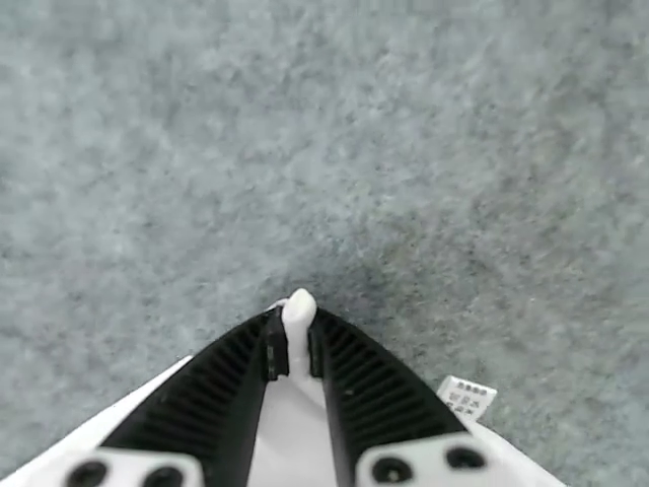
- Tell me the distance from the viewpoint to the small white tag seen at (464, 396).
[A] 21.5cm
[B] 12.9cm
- B
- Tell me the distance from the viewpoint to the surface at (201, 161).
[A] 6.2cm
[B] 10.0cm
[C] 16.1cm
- B
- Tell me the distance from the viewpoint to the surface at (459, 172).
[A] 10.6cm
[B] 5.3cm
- A
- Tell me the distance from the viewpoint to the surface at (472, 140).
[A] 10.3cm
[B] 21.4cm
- A
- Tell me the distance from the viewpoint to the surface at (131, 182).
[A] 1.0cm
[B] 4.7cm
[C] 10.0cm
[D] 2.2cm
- C
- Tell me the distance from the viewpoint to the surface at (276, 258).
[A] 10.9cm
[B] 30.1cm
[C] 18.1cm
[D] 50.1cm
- A
